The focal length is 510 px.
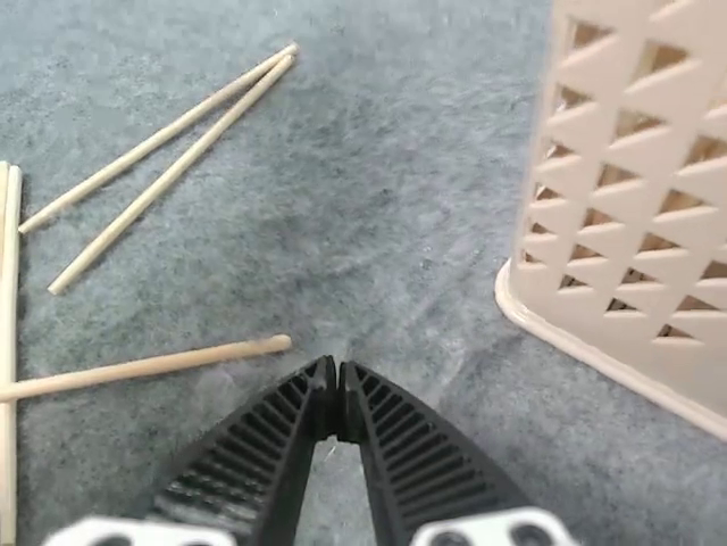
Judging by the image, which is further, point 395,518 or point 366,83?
point 366,83

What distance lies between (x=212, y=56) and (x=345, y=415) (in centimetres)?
25.9

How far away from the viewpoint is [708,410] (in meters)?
0.162

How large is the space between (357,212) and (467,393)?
0.093 m

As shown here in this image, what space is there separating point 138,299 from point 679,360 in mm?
198

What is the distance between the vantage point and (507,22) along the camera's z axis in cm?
29.7

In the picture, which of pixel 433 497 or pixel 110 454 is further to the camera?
pixel 110 454

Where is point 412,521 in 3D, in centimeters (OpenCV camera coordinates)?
(0.8, 3.9, 8.0)

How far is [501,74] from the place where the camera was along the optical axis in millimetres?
271

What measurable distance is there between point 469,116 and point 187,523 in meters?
0.226

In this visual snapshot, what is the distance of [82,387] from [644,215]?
0.644ft

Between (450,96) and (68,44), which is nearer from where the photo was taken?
(450,96)

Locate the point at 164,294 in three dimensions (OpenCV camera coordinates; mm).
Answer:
(-81, 11, 215)

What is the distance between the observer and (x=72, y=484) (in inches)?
6.93

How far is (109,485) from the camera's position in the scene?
0.573 ft

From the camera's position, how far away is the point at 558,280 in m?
0.168

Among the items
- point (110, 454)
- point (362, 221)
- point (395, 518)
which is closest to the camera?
point (395, 518)

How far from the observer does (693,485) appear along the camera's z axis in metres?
0.155

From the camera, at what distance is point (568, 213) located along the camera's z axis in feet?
0.477

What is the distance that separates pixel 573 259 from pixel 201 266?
0.147 m

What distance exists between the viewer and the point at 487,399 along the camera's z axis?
176 mm

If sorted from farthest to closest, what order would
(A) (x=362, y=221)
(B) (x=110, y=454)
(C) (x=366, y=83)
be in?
1. (C) (x=366, y=83)
2. (A) (x=362, y=221)
3. (B) (x=110, y=454)

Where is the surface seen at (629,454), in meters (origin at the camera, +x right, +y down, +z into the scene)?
(0.085, 0.058, 0.162)
